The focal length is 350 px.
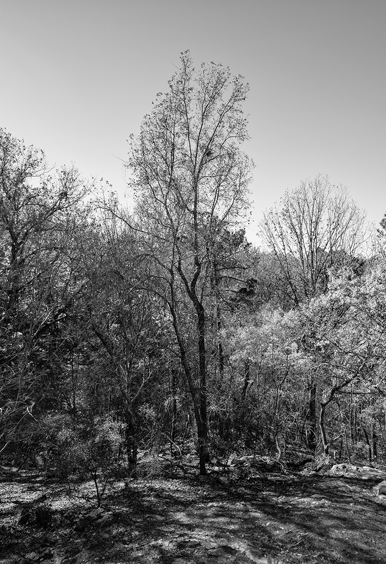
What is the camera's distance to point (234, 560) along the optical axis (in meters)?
5.64

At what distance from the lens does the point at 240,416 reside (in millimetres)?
11023

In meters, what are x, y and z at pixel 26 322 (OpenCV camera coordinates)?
(-5.11, 1.25, 10.79)

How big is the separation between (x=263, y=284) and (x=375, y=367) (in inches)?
502

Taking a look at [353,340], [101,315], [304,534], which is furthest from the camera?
[101,315]

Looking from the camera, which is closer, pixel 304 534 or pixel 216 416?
pixel 304 534

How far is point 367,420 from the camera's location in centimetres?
1501

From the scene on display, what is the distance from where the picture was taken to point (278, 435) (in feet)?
38.3

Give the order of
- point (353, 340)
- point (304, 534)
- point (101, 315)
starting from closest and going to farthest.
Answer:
point (304, 534), point (353, 340), point (101, 315)

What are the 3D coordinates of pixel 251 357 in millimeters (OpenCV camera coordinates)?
(2159, 2750, 12844)

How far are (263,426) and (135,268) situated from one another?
669 cm

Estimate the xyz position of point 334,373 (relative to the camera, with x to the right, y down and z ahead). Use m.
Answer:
(4.29, 2.75, 10.59)

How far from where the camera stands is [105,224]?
1310 centimetres

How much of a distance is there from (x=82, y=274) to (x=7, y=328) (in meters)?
2.92

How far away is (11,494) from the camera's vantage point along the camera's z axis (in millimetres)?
11164

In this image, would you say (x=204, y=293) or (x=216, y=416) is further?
(x=204, y=293)

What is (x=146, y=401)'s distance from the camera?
13.0 meters

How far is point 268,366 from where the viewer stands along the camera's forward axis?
1292 centimetres

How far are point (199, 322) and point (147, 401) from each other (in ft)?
13.1

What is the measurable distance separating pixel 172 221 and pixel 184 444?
8221mm

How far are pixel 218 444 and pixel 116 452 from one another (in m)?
3.01

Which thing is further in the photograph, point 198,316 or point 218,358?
point 218,358

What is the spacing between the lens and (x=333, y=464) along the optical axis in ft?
35.1
